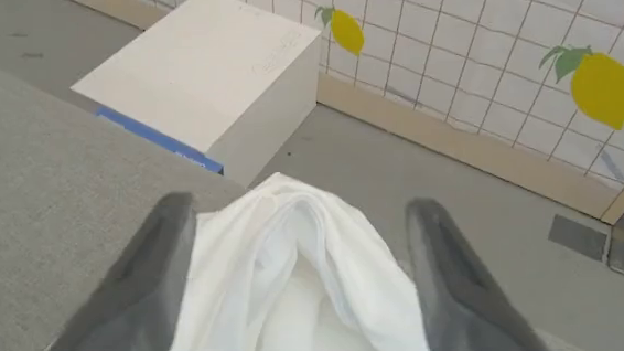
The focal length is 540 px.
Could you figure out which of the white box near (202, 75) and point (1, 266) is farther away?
the white box near (202, 75)

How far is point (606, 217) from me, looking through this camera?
0.775 m

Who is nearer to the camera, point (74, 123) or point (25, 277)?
point (25, 277)

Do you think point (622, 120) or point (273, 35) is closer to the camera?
point (622, 120)

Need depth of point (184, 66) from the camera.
0.739 m

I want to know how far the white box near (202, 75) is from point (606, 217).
0.590 m

